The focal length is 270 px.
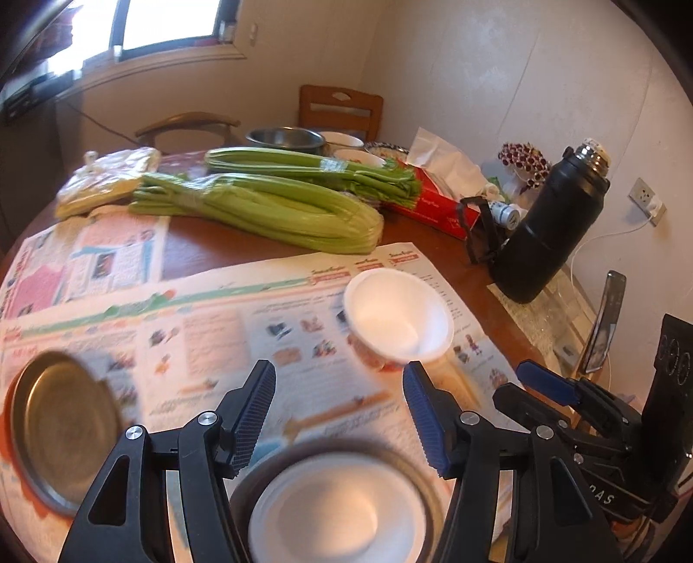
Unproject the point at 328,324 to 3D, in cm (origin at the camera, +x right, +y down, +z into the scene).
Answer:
(-1.4, 2.9, 27.3)

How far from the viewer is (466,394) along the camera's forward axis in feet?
0.819

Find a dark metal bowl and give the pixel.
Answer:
(416, 468)

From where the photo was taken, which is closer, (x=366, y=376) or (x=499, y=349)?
(x=366, y=376)

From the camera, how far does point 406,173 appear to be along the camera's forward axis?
33.8 centimetres

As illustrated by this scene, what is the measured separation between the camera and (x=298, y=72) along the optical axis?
0.928 m

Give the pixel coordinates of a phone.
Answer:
[607, 321]

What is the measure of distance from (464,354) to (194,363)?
287 mm

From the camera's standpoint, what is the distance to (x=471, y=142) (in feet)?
2.462

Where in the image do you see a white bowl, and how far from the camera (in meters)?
(334, 507), 0.157 meters

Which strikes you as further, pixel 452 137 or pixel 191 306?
pixel 452 137

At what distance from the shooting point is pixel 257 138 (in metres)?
0.458

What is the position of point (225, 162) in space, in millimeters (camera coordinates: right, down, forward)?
(-217, -251, 421)

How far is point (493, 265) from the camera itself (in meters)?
0.404

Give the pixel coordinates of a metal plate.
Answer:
(61,433)

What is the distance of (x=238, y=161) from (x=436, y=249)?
381 millimetres

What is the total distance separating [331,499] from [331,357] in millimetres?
130

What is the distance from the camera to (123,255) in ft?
0.871

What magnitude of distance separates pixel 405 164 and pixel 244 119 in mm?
1014

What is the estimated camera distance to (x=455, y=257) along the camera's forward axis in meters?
0.415

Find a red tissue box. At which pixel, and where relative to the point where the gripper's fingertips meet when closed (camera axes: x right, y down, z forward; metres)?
(429, 208), offset (0.152, -0.188, 0.300)

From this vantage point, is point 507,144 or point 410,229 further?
point 507,144
